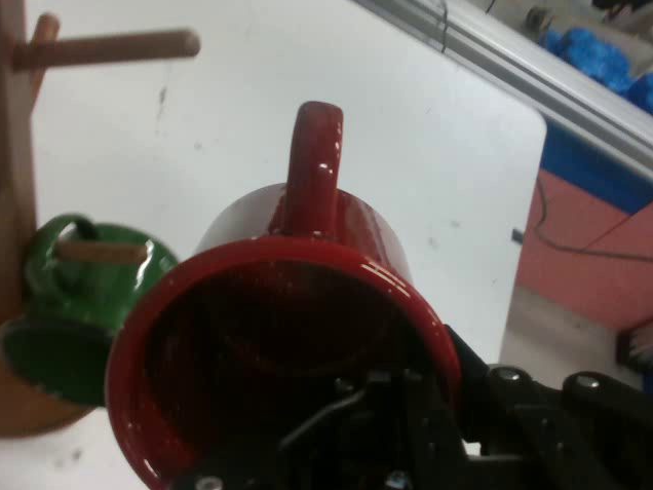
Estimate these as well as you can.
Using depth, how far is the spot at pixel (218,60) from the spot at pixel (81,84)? ~13.3 centimetres
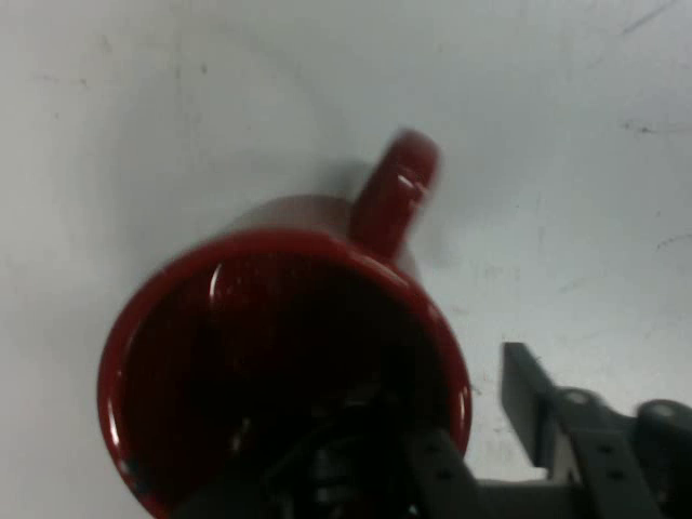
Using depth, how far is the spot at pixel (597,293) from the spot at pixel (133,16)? ~20.4 centimetres
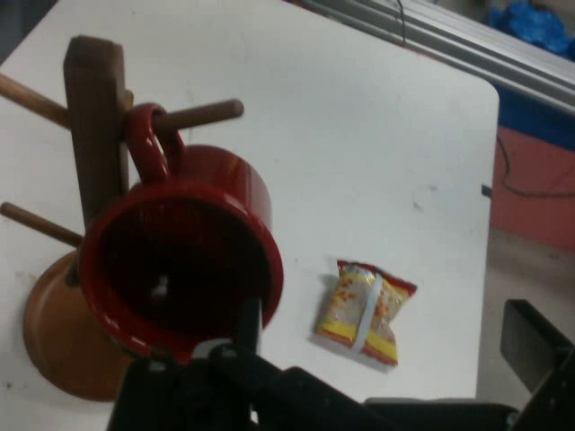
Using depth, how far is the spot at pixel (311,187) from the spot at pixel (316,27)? ~27.5 centimetres
